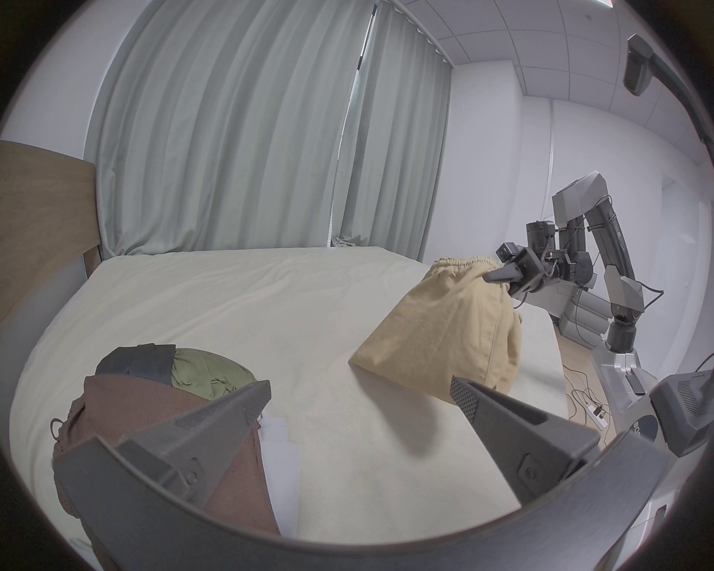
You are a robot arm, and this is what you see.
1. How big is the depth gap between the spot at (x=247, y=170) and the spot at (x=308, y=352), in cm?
52
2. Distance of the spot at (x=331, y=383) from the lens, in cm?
30
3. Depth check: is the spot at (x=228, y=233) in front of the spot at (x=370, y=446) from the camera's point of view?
no
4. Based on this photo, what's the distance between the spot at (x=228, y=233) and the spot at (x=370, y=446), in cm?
118
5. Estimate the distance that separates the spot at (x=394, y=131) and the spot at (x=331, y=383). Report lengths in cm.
189
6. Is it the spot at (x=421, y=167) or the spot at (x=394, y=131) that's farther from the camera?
spot at (x=421, y=167)
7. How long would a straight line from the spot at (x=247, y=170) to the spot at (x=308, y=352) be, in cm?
107
